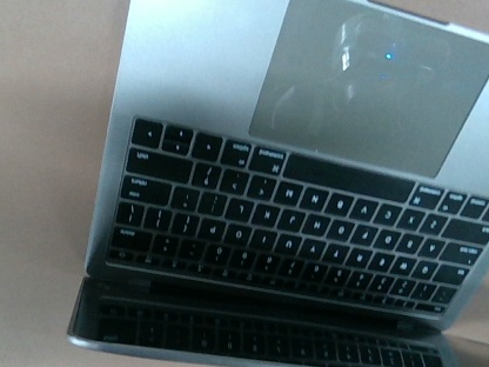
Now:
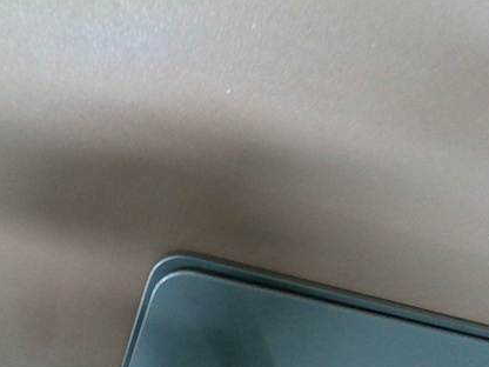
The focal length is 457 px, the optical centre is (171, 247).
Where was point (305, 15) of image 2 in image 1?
out of view
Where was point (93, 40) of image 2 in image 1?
out of view
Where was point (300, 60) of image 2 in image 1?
out of view
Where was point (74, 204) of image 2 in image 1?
out of view
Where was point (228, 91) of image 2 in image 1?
out of view
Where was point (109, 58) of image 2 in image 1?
out of view
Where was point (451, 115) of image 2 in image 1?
out of view
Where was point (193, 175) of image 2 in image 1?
out of view
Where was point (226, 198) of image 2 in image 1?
out of view
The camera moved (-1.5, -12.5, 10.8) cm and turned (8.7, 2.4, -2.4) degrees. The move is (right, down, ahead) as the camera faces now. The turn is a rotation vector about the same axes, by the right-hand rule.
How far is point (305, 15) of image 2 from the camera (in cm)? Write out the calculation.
In image 1: out of view, so can't triangulate
Depth ≈ 12.5 cm
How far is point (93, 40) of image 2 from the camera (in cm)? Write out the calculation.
In image 1: out of view, so can't triangulate
Depth ≈ 12.3 cm
